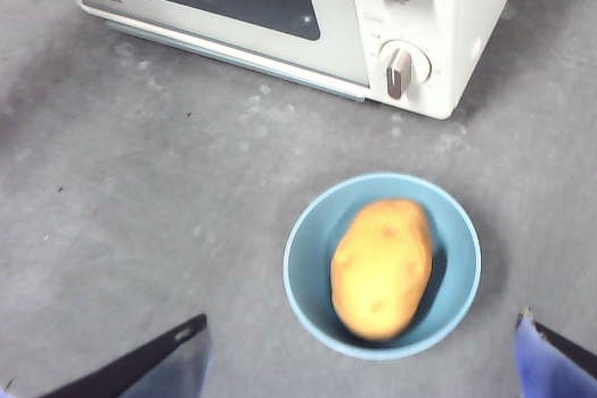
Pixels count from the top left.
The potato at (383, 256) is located one hundred eighty millimetres from the end effector's fingertips.
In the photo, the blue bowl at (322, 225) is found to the left of the gripper.
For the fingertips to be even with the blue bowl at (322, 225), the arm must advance two hundred eight millimetres.
